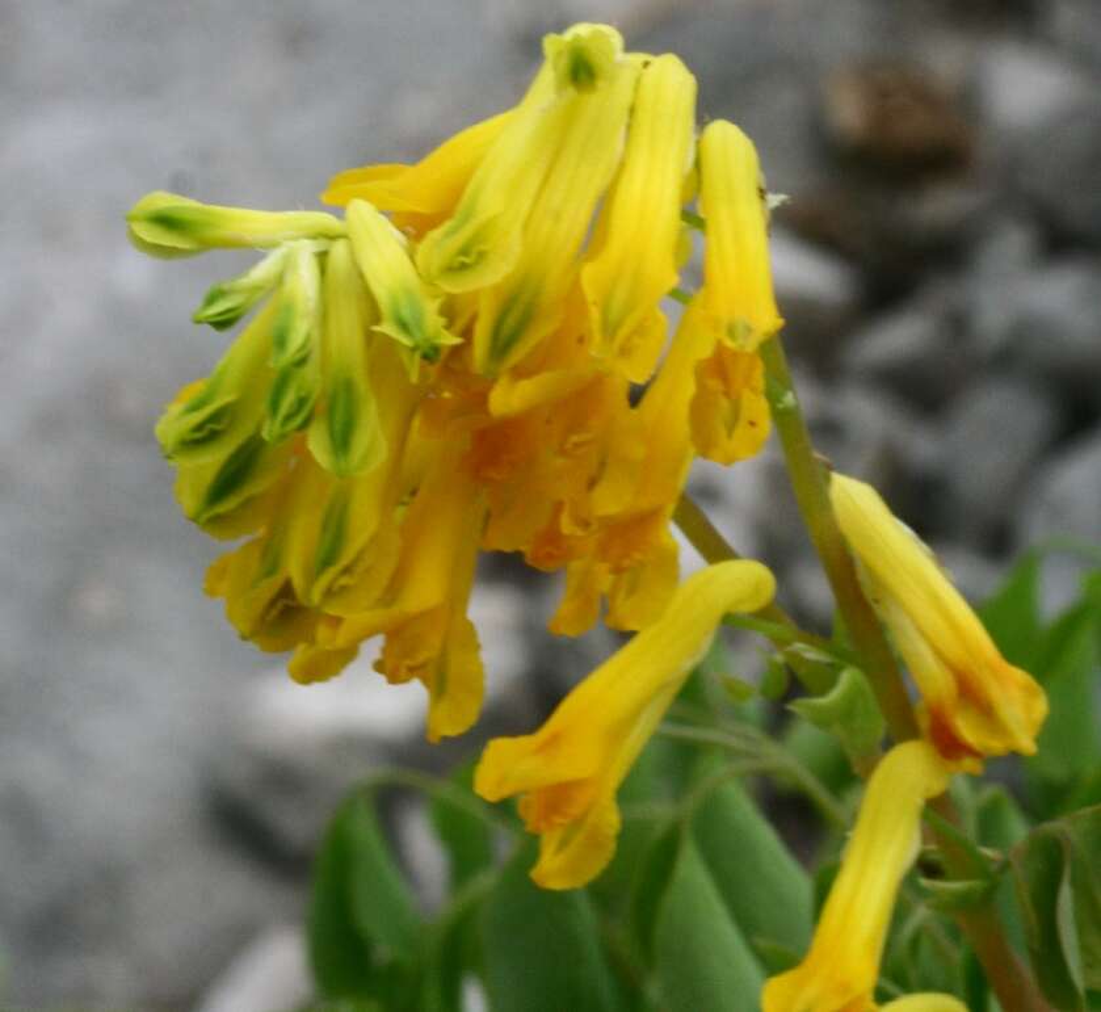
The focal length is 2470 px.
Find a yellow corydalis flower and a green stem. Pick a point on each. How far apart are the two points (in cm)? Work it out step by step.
Yellow corydalis flower: pixel (558, 222), depth ≈ 12.0 cm
Green stem: pixel (835, 546), depth ≈ 12.5 cm
Gap across the image ≈ 2.1 cm
Depth gap = 12.5 - 12.0 = 0.5 cm
Distance = sqrt(gap across the image^2 + depth gap^2) = sqrt(2.1^2 + 0.5^2) = 2.2 cm
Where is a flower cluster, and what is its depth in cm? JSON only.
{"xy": [475, 370], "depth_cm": 11.8}
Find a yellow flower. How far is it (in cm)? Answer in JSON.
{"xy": [610, 729], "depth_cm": 12.3}
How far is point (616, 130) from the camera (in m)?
0.122
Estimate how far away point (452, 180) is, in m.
0.124
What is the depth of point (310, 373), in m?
0.117
